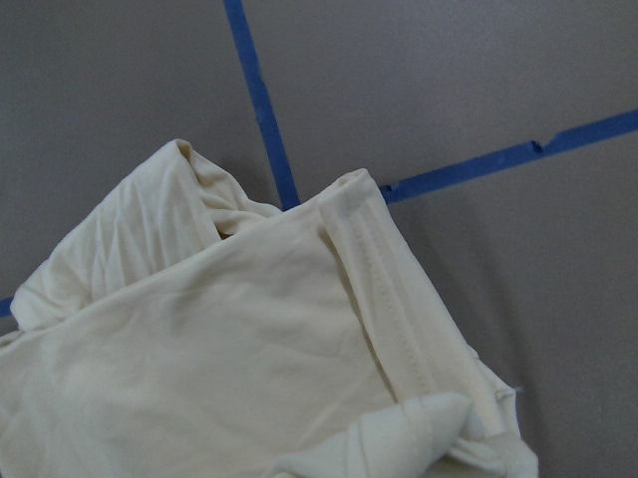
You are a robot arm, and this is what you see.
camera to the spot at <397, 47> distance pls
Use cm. 24.4
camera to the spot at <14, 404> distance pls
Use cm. 25.4
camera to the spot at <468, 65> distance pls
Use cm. 23.7
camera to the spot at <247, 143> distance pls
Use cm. 25.6
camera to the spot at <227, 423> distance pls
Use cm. 23.6
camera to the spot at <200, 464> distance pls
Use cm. 23.5
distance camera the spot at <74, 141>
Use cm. 27.4
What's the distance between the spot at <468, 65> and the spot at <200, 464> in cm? 24.7
